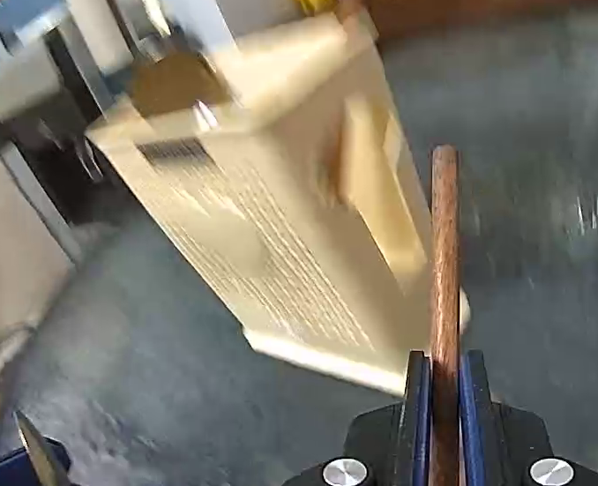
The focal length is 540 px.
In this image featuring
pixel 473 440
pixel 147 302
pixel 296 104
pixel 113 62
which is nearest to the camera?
pixel 473 440

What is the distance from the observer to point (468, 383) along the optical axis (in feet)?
0.342

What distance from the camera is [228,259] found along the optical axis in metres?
0.256

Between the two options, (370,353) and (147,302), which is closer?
(370,353)

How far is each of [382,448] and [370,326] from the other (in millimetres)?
138

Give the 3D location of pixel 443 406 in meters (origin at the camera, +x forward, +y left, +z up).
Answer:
(0.114, -0.031, -0.037)

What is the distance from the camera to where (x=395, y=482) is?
8.1 centimetres

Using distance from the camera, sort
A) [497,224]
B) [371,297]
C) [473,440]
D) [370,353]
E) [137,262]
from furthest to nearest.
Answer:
[137,262] → [497,224] → [370,353] → [371,297] → [473,440]

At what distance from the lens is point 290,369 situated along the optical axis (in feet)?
0.997

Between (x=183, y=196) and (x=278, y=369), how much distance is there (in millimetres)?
124

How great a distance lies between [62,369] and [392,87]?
0.428m

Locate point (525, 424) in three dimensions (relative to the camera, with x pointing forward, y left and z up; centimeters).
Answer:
(8.9, -4.0, -3.4)

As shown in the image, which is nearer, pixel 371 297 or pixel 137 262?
pixel 371 297

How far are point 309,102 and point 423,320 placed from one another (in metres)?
0.120

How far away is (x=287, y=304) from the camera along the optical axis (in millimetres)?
260

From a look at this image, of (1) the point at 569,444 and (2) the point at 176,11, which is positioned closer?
(1) the point at 569,444

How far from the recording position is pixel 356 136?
0.634 ft

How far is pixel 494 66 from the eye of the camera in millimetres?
492

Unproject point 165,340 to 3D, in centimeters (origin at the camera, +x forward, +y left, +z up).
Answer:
(38.7, 10.0, -7.0)

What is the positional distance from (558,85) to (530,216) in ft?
0.583

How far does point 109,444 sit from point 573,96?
1.416ft

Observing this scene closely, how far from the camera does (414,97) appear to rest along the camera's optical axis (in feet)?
1.674

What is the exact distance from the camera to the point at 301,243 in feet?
0.673
